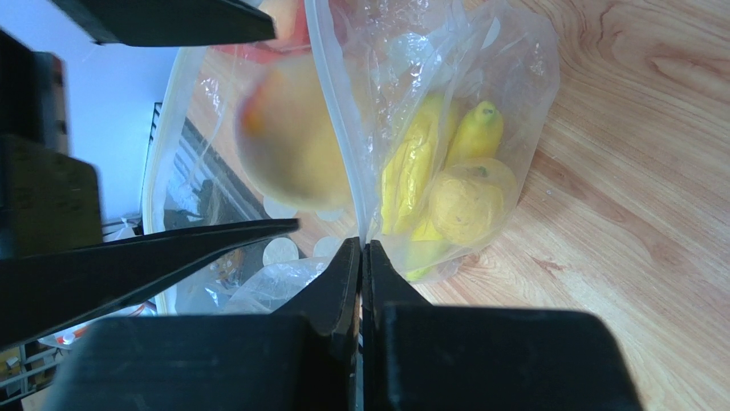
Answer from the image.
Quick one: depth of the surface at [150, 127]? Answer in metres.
0.708 m, roughly.
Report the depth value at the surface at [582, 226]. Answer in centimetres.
The camera is 27.4 cm from the surface at [582, 226].
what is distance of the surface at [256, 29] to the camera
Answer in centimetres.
Maybe 16.0 cm.
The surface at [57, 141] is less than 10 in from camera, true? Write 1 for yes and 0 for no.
1
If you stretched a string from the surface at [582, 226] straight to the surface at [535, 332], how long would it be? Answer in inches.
My estimate is 11.2 in.
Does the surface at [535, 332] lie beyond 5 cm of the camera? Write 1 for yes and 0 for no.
0
